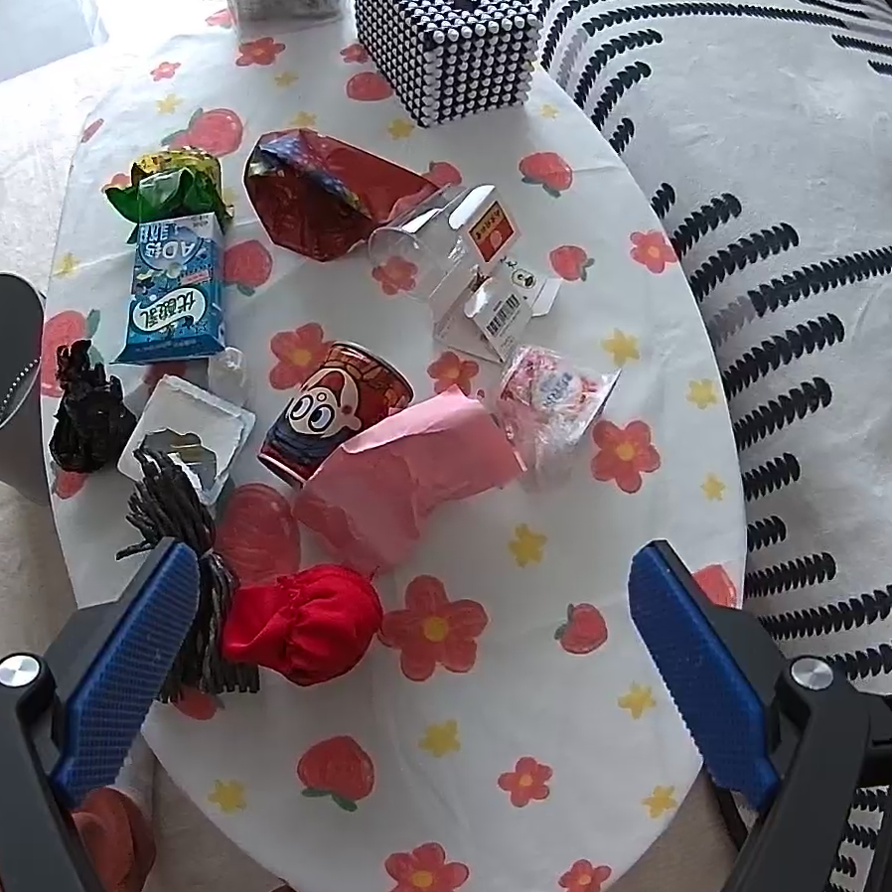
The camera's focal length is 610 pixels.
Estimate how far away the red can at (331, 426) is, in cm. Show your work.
Physical size ≈ 9.2 cm
Edge pixels: (290, 483), (382, 359)
Apparent size = √((382 - 290)² + (483 - 359)²) = 154 px
Distance = focal length · physical size / apparent size = 610 · 9.2 / 154 = 36.4 cm
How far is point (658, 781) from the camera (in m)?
0.327
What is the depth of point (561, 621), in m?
0.372
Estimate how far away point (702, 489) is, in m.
0.407
